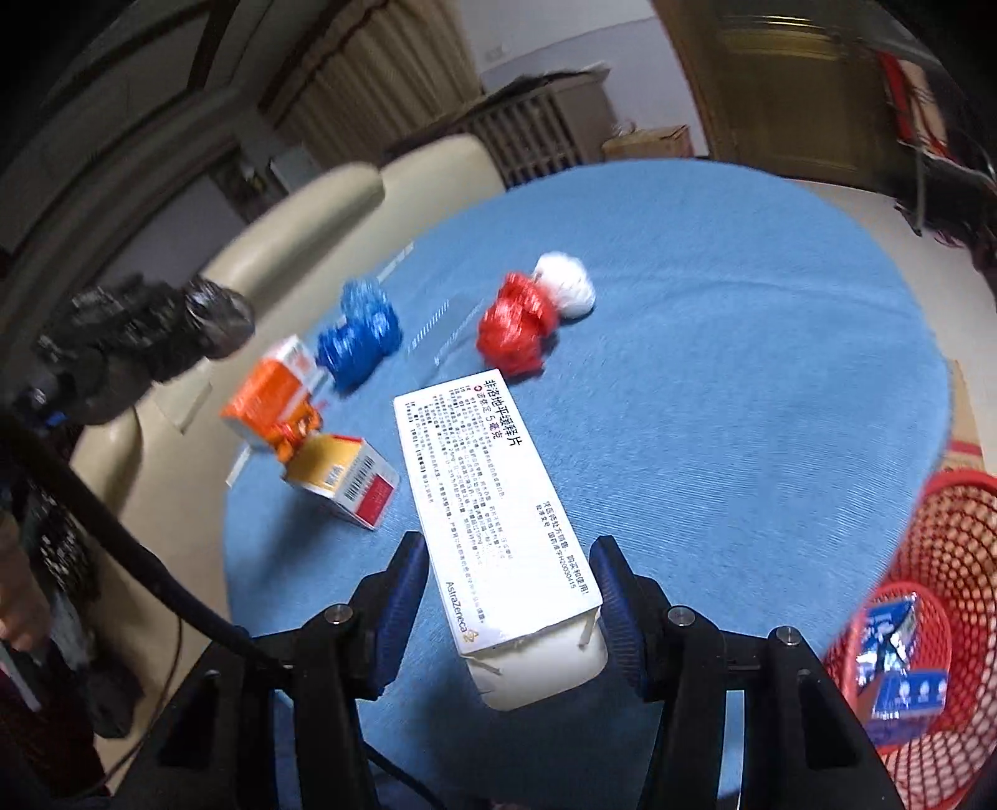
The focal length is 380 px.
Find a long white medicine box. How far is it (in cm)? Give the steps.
Pixel: (486, 493)
Edges: (430, 560), (568, 518)
Span in pixels = √((568 − 430)² + (560 − 518)²) = 144 px
Actual span ≈ 4.2 cm
Distance from the camera = focal length × actual span / span in pixels = 380 × 4.2 / 144 = 11.1 cm
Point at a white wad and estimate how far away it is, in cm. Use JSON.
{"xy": [566, 286], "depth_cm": 27.3}
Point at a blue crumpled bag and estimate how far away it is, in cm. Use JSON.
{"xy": [359, 340], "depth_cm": 37.0}
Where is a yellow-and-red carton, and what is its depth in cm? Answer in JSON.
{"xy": [343, 480], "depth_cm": 22.4}
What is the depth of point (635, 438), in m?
0.204
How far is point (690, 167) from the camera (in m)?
0.432
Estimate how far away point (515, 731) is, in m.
0.135
